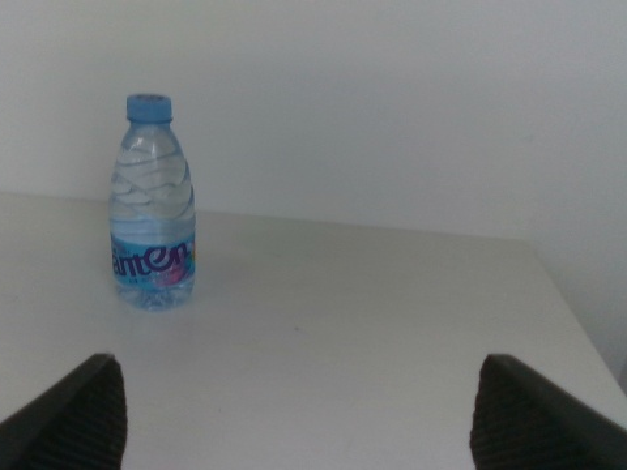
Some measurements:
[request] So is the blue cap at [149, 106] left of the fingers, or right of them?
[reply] Left
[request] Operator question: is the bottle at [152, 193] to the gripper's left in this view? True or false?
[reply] True
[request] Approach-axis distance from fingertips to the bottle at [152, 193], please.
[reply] 12.8 in
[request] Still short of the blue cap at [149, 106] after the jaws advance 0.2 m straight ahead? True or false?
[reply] True
